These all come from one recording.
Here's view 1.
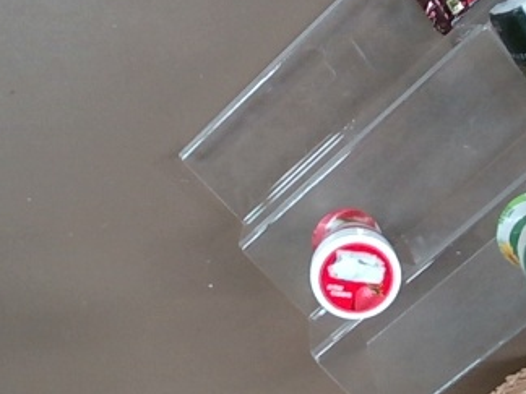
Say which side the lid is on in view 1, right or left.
right
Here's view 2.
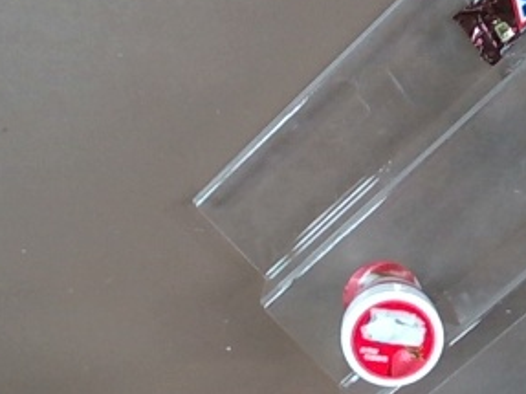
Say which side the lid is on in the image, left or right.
right
